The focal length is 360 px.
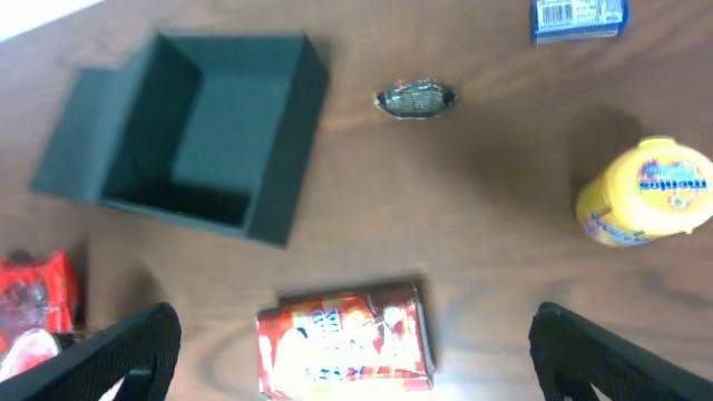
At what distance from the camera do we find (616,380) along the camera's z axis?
68 millimetres

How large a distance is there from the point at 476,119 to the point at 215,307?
328mm

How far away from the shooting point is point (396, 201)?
0.35 m

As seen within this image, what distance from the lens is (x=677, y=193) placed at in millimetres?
211

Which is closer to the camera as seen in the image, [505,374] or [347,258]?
[505,374]

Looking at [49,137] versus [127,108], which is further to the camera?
[49,137]

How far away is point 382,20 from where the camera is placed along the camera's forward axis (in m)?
0.42

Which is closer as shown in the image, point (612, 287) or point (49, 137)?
point (612, 287)

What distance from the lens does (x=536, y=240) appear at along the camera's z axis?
310mm

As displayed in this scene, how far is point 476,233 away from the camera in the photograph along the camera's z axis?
325 millimetres

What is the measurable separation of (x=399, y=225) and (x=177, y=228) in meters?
0.26

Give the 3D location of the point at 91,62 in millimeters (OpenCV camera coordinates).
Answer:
(-398, -207, 546)

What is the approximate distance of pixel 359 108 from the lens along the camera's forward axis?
0.39m

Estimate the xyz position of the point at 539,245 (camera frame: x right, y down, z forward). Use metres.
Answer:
(0.160, 0.040, 0.308)

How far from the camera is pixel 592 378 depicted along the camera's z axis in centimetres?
7.5

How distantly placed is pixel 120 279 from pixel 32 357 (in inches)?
4.86

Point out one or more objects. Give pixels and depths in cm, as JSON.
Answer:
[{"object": "yellow bottle", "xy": [646, 192], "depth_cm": 21.6}]

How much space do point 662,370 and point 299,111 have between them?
1.097 ft
